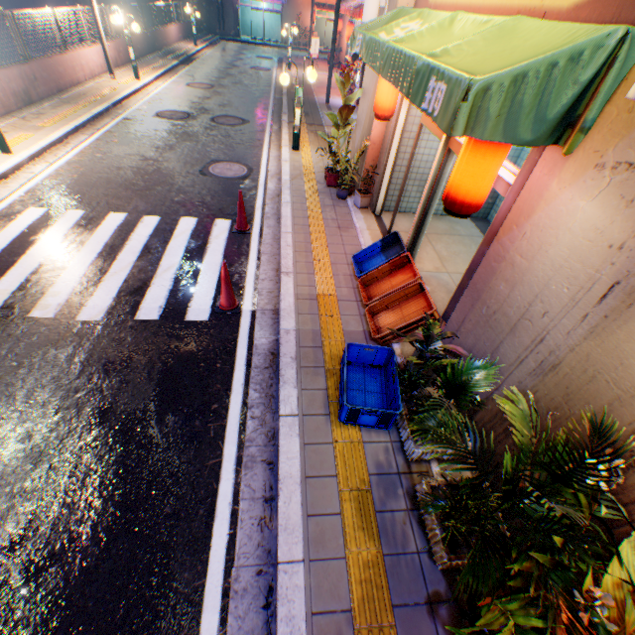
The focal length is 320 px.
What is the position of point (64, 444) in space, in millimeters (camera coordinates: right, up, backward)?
(-2728, -1367, -3430)

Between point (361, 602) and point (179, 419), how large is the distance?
2.58 m

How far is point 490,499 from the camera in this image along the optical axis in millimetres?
2785

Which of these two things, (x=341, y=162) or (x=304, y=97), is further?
(x=304, y=97)

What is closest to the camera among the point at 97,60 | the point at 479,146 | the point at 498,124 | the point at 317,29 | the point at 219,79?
the point at 498,124

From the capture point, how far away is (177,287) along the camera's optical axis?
17.7 ft

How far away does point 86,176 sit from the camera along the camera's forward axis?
7891 millimetres

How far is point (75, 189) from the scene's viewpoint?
7371mm

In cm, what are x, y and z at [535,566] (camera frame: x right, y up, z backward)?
(128, -147, -187)

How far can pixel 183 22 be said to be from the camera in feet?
85.1

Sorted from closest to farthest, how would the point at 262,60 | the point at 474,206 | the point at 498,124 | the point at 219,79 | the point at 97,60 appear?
the point at 498,124
the point at 474,206
the point at 97,60
the point at 219,79
the point at 262,60

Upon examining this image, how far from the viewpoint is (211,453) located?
3525 millimetres

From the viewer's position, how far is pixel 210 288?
5461 mm

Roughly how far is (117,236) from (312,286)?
13.3ft

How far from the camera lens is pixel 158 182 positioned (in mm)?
8086

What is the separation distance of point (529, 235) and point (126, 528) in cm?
459

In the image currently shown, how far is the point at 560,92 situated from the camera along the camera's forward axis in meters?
2.12

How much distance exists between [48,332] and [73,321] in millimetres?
323

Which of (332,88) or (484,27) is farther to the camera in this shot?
(332,88)

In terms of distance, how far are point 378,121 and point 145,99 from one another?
11893 millimetres

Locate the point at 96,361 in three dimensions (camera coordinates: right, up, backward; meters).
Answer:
(-2.91, -0.58, -4.19)

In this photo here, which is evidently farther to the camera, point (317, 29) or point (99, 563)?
point (317, 29)

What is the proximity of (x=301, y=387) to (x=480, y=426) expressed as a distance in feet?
6.84
